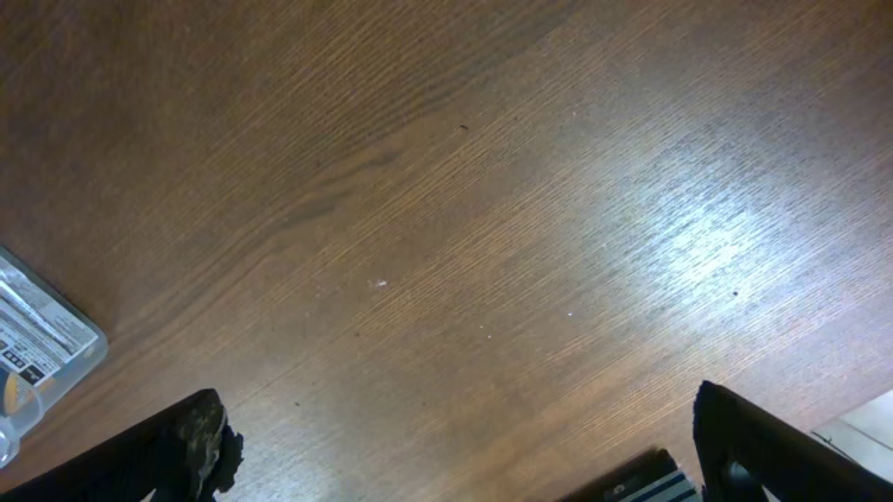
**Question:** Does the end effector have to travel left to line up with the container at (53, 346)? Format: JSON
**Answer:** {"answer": true}

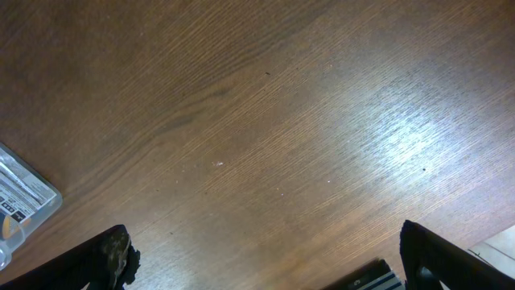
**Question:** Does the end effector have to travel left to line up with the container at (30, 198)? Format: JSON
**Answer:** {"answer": true}

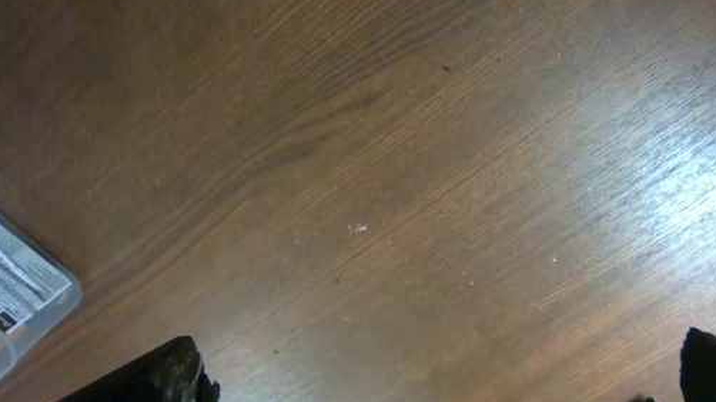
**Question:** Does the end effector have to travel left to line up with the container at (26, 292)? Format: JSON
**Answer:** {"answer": true}

